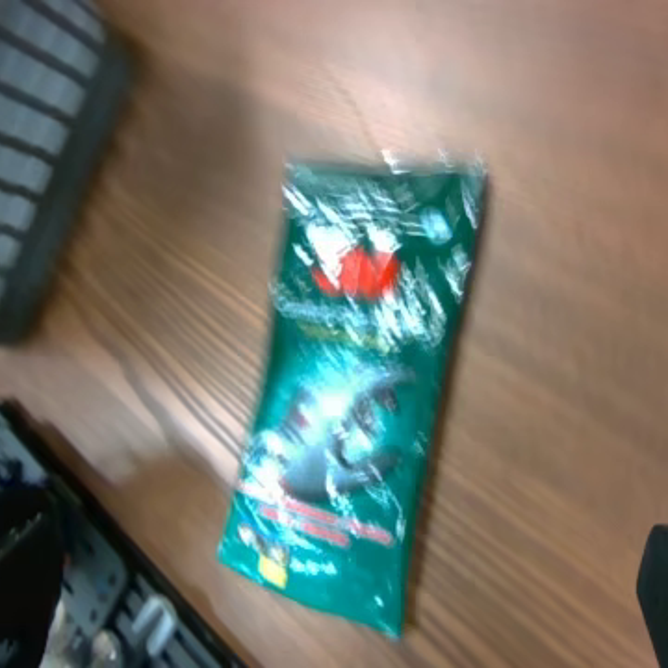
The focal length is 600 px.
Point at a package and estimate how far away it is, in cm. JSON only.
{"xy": [383, 221], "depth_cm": 39.6}
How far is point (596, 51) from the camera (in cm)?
35.1
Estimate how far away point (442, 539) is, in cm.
36.1
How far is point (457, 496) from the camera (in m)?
0.359
